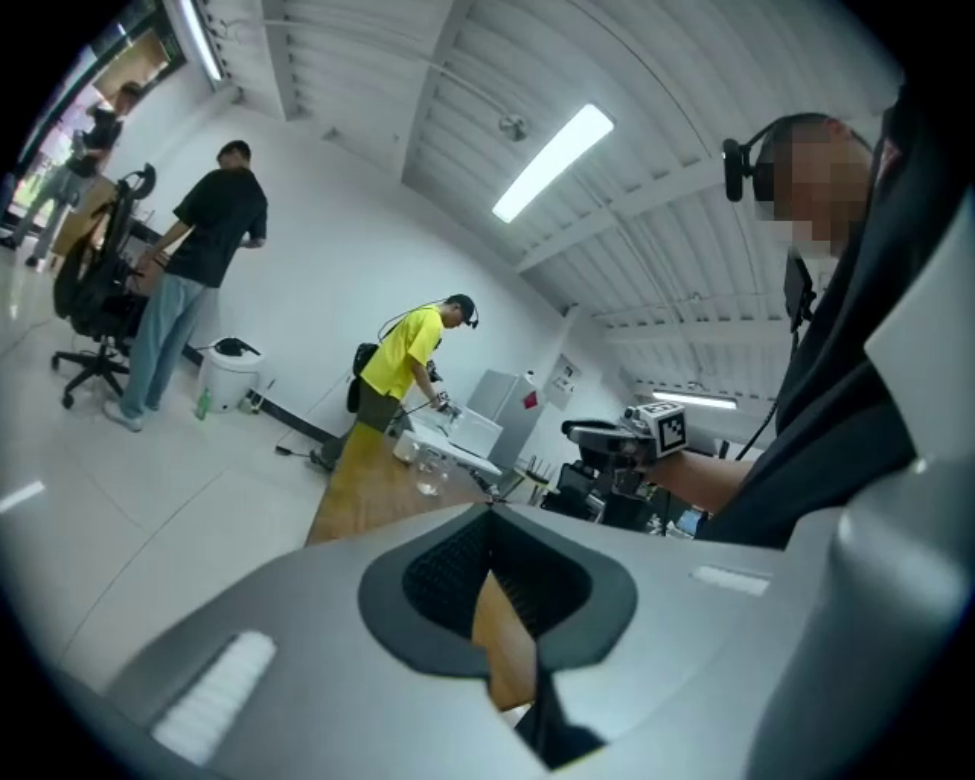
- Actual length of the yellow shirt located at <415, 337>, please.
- 65 centimetres.
